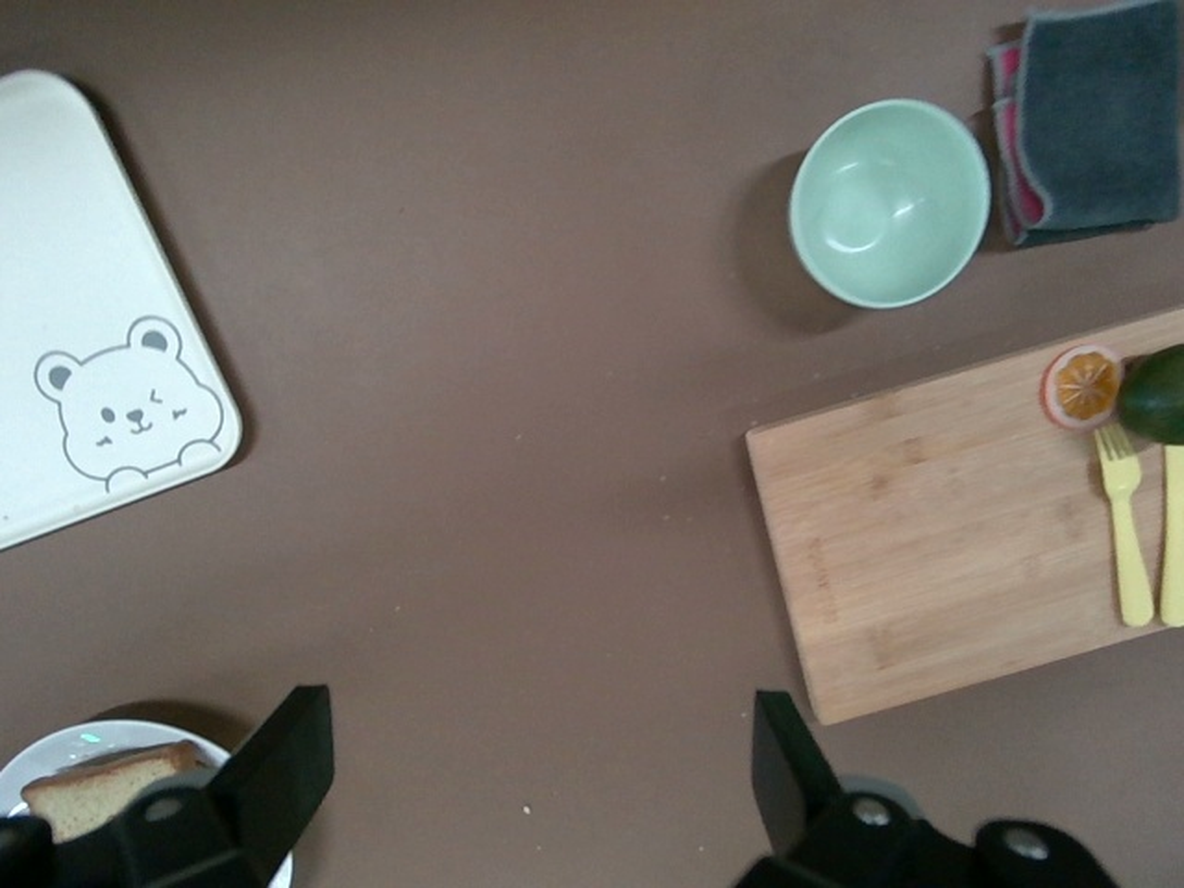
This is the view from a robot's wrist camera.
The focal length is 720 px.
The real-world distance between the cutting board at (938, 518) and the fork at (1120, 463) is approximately 13.0 centimetres.
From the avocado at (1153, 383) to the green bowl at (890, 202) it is 20.4 centimetres.
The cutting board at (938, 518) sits 51.4 centimetres from the camera.
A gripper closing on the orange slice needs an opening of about 5.2 centimetres.
